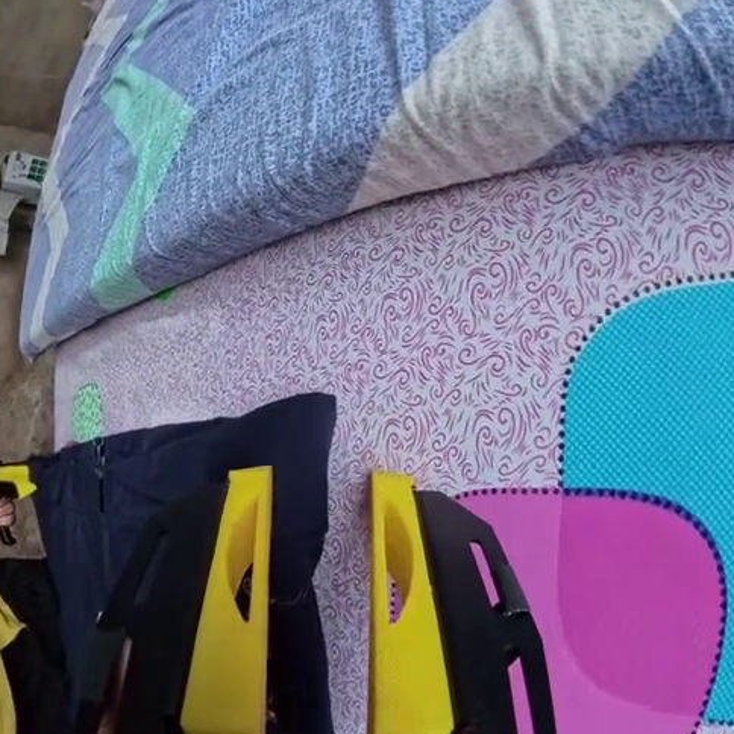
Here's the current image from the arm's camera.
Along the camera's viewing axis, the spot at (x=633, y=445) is 223 millimetres out.
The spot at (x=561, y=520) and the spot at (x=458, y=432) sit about 90 millimetres from each other.
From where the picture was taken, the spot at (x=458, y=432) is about 289 millimetres away.
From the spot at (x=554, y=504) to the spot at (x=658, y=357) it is 108 millimetres.
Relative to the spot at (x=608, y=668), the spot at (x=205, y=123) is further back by 176 millimetres.
